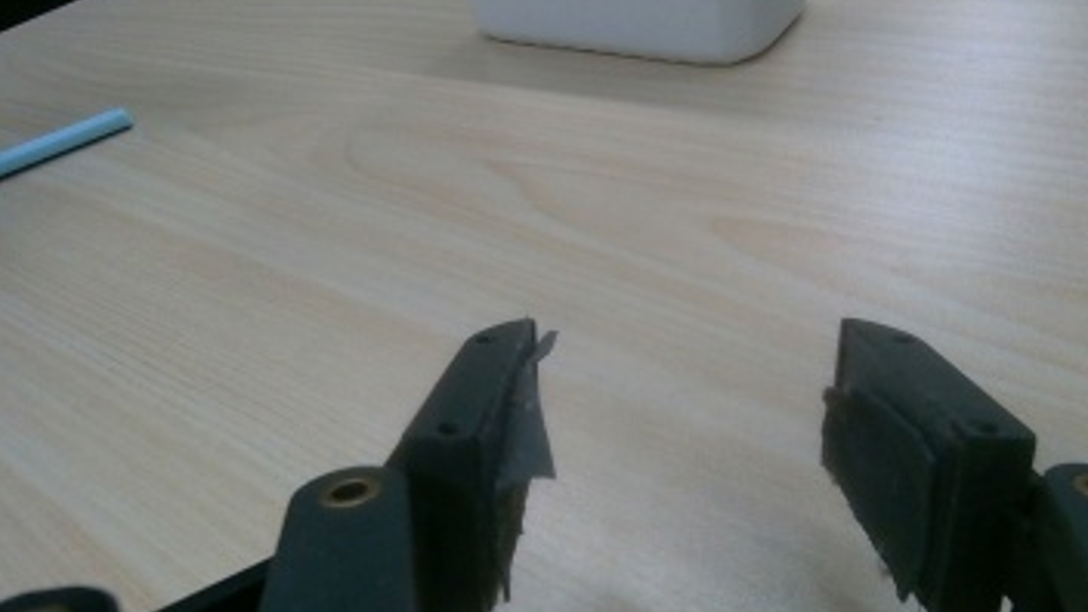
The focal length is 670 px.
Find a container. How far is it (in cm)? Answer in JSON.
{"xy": [638, 7], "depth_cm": 25.0}
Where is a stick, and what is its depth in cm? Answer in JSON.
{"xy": [51, 146], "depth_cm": 29.3}
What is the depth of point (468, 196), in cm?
22.1
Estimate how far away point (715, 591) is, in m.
0.12
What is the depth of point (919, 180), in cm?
18.9
